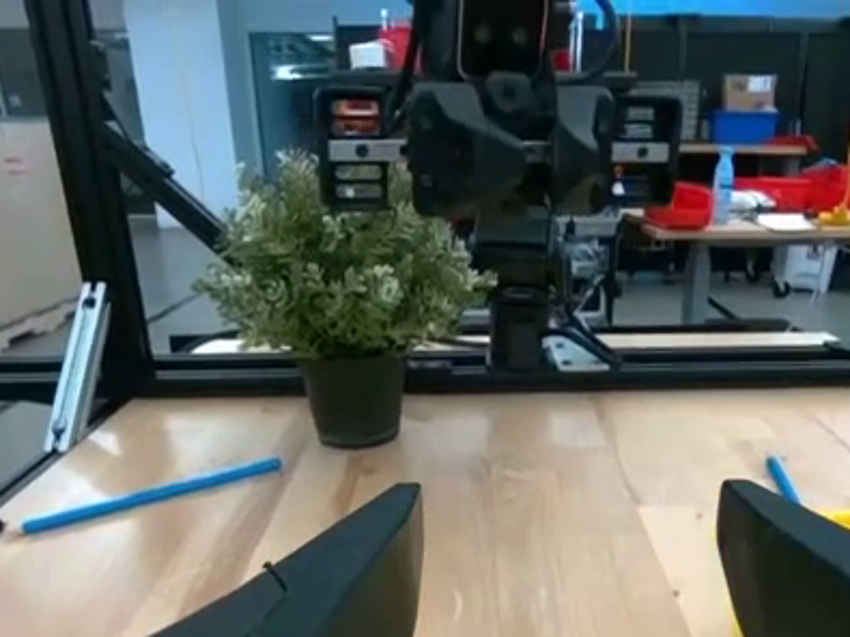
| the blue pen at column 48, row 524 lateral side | left |
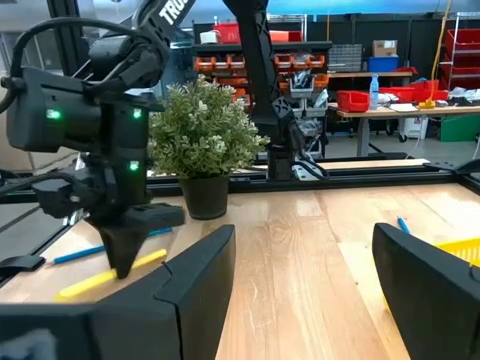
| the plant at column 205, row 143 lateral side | left |
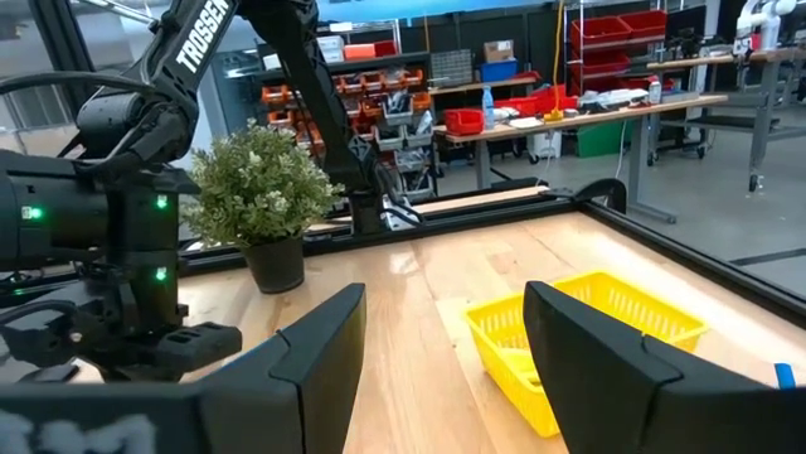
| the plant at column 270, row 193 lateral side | left |
